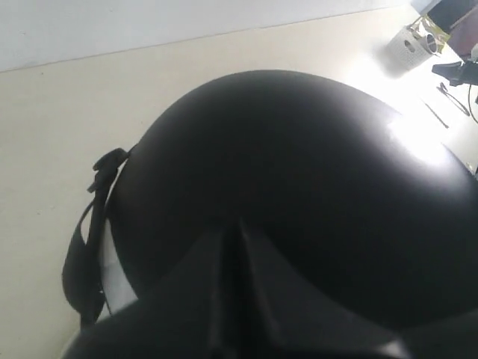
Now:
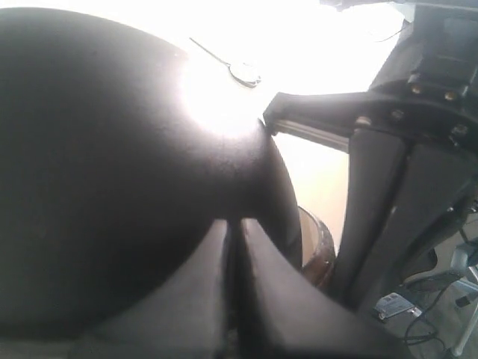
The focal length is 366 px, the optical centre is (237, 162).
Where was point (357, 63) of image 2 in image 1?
[445, 143]
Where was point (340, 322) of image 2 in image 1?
on the gripper
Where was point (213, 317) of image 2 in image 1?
on the gripper
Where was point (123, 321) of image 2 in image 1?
on the gripper
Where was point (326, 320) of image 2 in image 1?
on the gripper
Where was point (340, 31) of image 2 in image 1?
[433, 107]
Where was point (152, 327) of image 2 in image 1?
on the gripper
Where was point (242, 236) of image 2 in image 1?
on the gripper
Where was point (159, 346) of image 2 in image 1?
on the gripper
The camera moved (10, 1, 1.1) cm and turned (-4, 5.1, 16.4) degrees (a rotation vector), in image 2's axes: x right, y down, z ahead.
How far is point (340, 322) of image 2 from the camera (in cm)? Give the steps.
In image 1: it moves with the camera, so can't triangulate
Estimated depth: about 6.2 cm
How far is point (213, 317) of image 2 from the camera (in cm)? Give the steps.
In image 1: it moves with the camera, so can't triangulate
Estimated depth: about 6.2 cm
